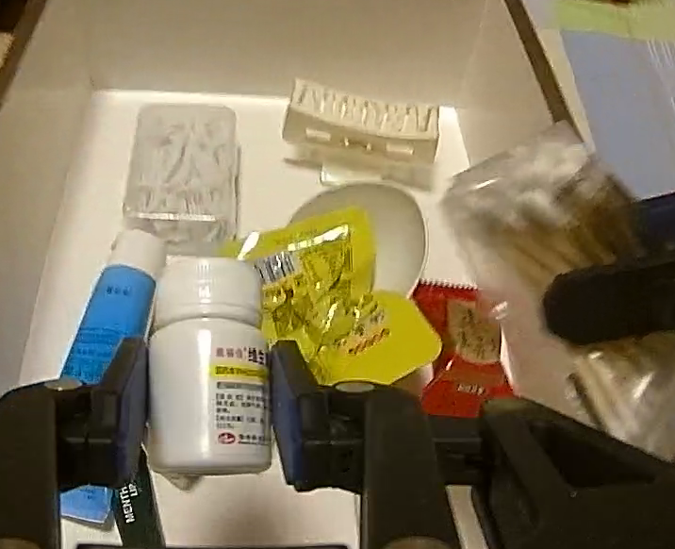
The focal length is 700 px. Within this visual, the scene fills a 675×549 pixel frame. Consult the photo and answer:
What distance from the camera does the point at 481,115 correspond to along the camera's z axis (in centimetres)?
40.1

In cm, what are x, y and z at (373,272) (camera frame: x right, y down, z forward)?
(1.8, -0.1, 34.8)

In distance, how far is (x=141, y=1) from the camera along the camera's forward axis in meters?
0.366

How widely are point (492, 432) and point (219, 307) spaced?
7.3cm

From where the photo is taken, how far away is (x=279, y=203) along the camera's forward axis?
392mm

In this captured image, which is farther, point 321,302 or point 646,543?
point 321,302

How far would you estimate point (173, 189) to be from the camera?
1.178 feet

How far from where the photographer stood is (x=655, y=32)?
545 millimetres

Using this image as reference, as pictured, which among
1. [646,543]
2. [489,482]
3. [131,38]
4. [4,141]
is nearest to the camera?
[646,543]

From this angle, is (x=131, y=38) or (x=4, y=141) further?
(x=131, y=38)

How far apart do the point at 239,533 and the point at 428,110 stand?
238mm

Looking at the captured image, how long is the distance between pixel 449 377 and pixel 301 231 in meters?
0.103

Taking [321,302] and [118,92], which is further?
[118,92]

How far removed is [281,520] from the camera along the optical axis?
11.54 inches

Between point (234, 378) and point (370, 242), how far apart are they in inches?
8.41

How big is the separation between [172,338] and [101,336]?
179mm

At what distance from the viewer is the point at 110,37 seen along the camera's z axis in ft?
1.268

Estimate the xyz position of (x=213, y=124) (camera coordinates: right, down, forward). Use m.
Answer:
(-0.070, -0.085, 0.388)

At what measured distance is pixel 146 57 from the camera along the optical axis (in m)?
0.401

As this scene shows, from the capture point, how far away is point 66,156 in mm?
371

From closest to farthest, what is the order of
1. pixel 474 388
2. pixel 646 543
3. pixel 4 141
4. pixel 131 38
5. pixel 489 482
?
pixel 646 543 → pixel 489 482 → pixel 4 141 → pixel 474 388 → pixel 131 38

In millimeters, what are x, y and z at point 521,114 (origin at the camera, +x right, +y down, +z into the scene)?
(93, -76, 333)

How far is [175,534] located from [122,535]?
0.024m
